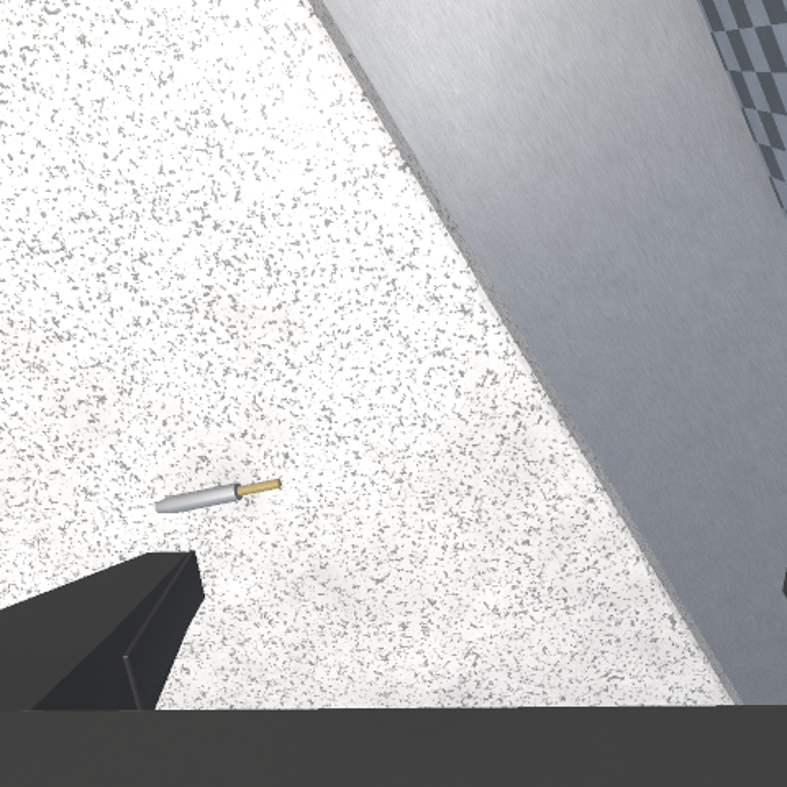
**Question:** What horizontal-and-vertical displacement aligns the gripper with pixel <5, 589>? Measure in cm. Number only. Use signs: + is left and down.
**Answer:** [+21.4, +13.6]

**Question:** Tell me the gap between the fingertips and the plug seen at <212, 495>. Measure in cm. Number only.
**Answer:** 20.6

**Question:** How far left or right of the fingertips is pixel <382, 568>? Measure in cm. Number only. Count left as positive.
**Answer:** +4.4

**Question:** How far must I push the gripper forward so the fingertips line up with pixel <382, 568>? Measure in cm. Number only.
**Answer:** 16.1

